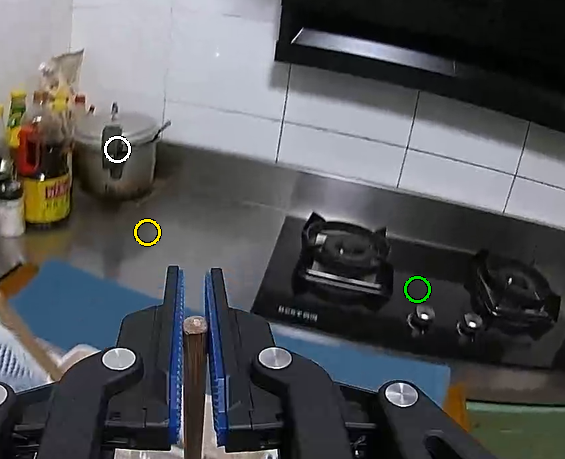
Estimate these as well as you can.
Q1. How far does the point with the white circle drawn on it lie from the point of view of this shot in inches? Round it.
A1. Approximately 32 inches

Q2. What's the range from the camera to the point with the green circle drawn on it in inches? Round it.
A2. Approximately 34 inches

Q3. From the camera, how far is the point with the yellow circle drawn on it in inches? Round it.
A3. Approximately 34 inches

